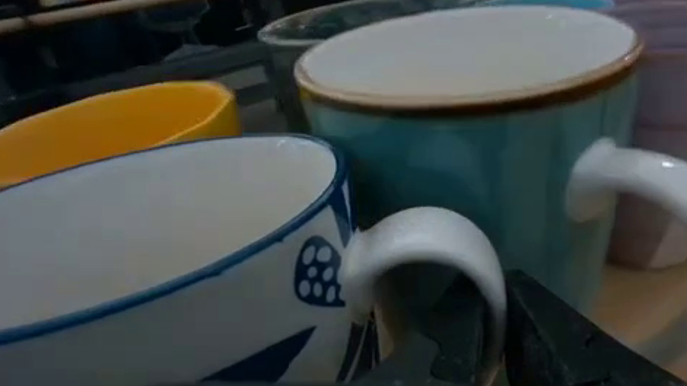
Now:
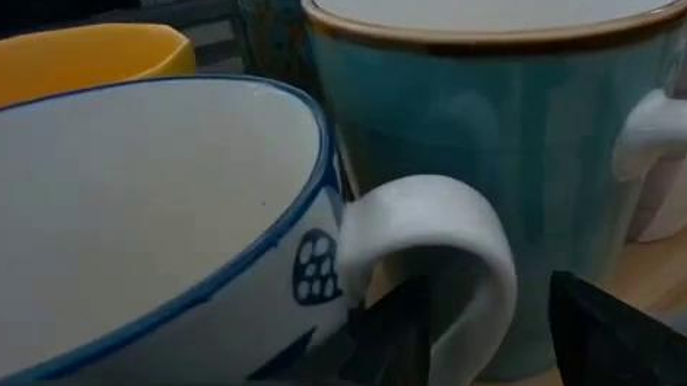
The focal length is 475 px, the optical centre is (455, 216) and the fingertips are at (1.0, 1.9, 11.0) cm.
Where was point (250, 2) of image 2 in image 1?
[282, 58]
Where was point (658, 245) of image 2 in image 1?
[671, 271]
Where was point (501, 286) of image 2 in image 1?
[487, 303]
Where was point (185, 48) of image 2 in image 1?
[228, 104]
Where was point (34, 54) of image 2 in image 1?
[97, 112]
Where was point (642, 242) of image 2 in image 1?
[653, 269]
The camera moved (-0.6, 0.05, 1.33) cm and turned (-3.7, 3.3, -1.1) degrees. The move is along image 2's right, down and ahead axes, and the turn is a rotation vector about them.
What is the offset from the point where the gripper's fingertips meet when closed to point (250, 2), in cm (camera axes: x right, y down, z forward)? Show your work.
Match in image 1: (282, 58)
Lens distortion: small, but the point shifts too little to triangulate reliably
Estimated depth ~ 15.5 cm
Right of the camera ~ -6.8 cm
Down from the camera ~ -7.1 cm
Offset = (right, down, depth) - fingertips = (-6.8, -7.1, 15.5) - (1.0, 1.9, 11.0) = (-7.8, -9.0, 4.5) cm
If I closed now, would that point be between the fingertips? no
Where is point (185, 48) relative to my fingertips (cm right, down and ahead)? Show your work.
Match in image 1: (228, 104)
Lens distortion: small, but the point shifts too little to triangulate reliably
Estimated depth ~ 15.2 cm
Right of the camera = (x - centre x) * depth / focal length = (185 - 455) * 15.2 / 475 = -8.6 cm
Down from the camera = (y - centre y) * depth / focal length = (48 - 216) * 15.2 / 475 = -5.4 cm
Offset = (right, down, depth) - fingertips = (-8.6, -5.4, 15.2) - (1.0, 1.9, 11.0) = (-9.6, -7.3, 4.2) cm
If I closed now, would that point be between the fingertips? no
